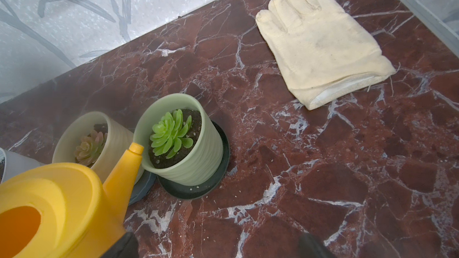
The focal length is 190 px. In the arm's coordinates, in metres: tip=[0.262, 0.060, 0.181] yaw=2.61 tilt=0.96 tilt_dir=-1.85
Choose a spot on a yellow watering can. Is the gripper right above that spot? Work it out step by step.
Yellow watering can: at (40, 228)
Spot straight below the gripper: (264, 235)
Gap right in the image ≈ -0.132 m
Gap up in the image ≈ 0.005 m
Image right, in the arm's axes = (cos(yaw), sin(yaw)) = (cos(2.61), sin(2.61)) = (-0.862, 0.507)
Image up, in the arm's axes = (-sin(yaw), cos(yaw)) = (-0.507, -0.862)
Move = gap right × image right + gap up × image up = -0.132 × (-0.862, 0.507) + 0.005 × (-0.507, -0.862) = (0.111, -0.071) m
Target = tip + move = (0.262, 0.060) + (0.111, -0.071) = (0.373, -0.011) m
Distance to move = √(0.111² + (-0.071)²) = 0.132 m
Lined up (within 0.02 m)? 0.132 ≥ 0.02, so no
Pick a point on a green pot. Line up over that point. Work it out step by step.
Green pot: at (196, 167)
Spot straight below the gripper: (264, 235)
Gap right in the image ≈ -0.068 m
Gap up in the image ≈ 0.071 m
Image right, in the arm's axes = (cos(yaw), sin(yaw)) = (cos(2.61), sin(2.61)) = (-0.862, 0.507)
Image up, in the arm's axes = (-sin(yaw), cos(yaw)) = (-0.507, -0.862)
Move = gap right × image right + gap up × image up = -0.068 × (-0.862, 0.507) + 0.071 × (-0.507, -0.862) = (0.023, -0.096) m
Target = tip + move = (0.262, 0.060) + (0.023, -0.096) = (0.285, -0.036) m
Distance to move = √(0.023² + (-0.096)²) = 0.099 m
Already lined up (within 0.02 m)? 0.099 ≥ 0.02, so no
